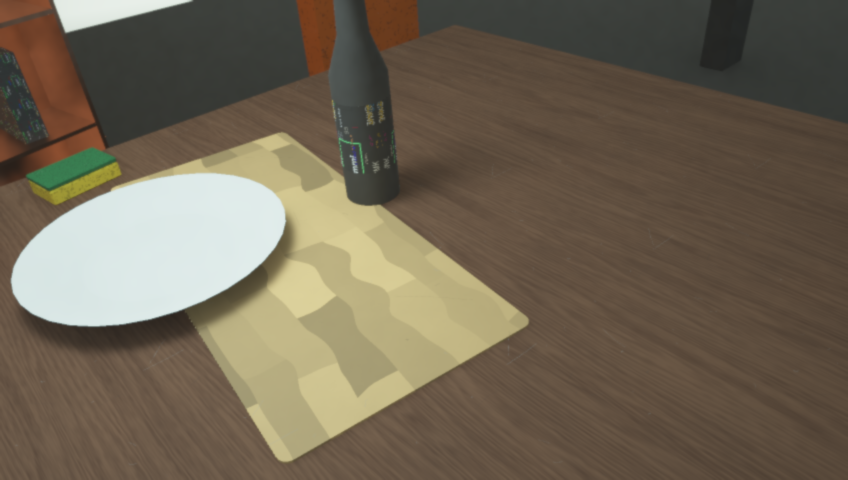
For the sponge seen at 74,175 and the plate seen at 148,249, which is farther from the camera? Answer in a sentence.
It would be the sponge.
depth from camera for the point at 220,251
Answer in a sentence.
The depth is 646mm.
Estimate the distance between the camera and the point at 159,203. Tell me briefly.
Around 720mm.
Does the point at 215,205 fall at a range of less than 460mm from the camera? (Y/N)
N.
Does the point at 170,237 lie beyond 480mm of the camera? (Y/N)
Y.
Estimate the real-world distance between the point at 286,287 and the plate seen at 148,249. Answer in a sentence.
My estimate is 166mm.
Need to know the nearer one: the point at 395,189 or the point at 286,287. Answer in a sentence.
The point at 286,287 is closer to the camera.
